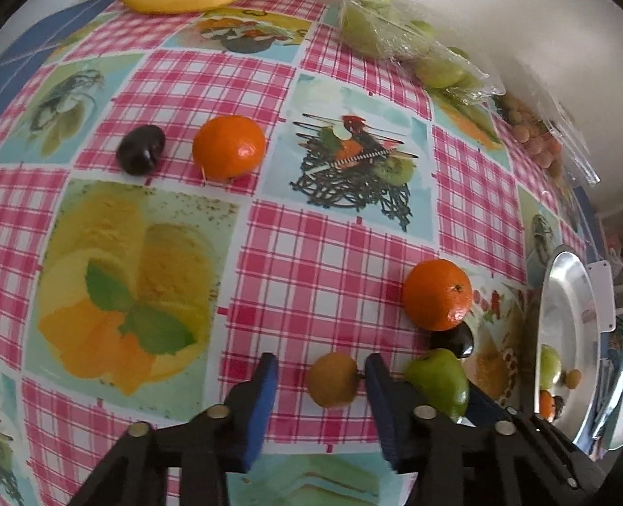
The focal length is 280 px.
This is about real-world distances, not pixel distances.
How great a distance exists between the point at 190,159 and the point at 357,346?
0.141 m

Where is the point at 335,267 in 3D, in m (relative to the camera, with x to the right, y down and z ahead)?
(0.013, 0.008, 0.147)

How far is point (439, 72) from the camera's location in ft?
0.676

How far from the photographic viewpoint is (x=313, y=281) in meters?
0.141

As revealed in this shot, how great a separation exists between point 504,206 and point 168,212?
276mm

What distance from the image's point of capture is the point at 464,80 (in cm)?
20.4

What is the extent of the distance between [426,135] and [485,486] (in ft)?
0.773

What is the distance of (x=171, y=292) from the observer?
11.9 centimetres

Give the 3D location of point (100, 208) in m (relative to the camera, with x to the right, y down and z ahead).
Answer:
(-0.117, -0.029, 0.118)

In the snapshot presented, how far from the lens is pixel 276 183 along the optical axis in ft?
0.497

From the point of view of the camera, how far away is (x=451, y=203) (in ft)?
0.625

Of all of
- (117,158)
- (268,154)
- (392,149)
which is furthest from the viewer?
(392,149)

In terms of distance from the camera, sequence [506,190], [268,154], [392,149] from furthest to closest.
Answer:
[506,190] > [392,149] > [268,154]

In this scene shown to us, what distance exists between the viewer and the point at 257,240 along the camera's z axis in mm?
139

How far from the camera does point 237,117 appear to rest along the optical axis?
0.392 ft

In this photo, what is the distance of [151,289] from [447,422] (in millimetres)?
136

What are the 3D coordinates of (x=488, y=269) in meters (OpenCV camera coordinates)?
(0.141, 0.009, 0.185)

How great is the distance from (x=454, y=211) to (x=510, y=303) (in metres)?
0.094

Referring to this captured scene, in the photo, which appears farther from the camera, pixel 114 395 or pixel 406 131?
pixel 406 131

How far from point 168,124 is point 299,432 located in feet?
0.638

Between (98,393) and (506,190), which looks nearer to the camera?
(98,393)

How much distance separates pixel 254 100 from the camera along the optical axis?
0.539ft
